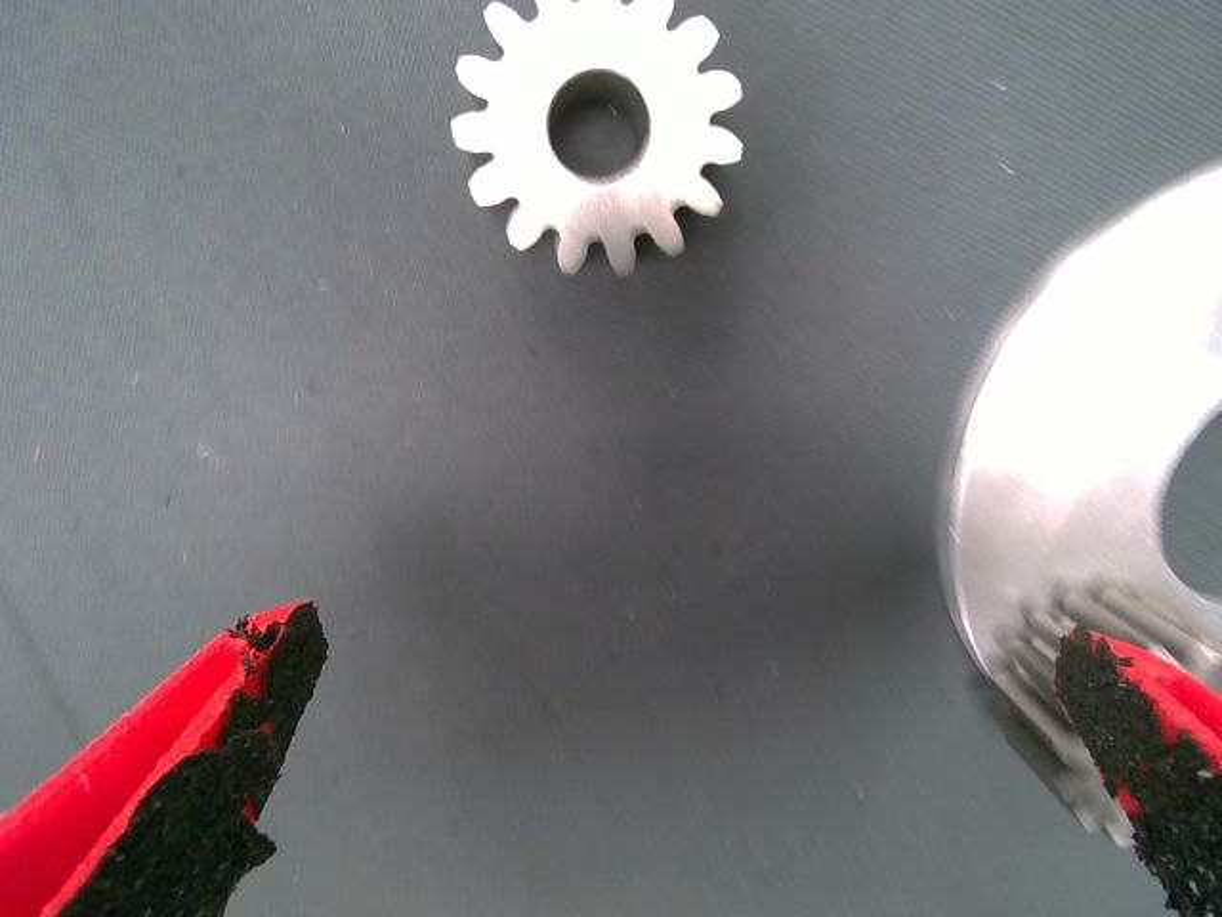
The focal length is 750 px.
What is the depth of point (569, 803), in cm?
17.1
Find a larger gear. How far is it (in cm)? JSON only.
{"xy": [596, 42], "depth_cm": 10.2}
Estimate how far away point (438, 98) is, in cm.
12.7
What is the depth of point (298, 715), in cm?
9.0
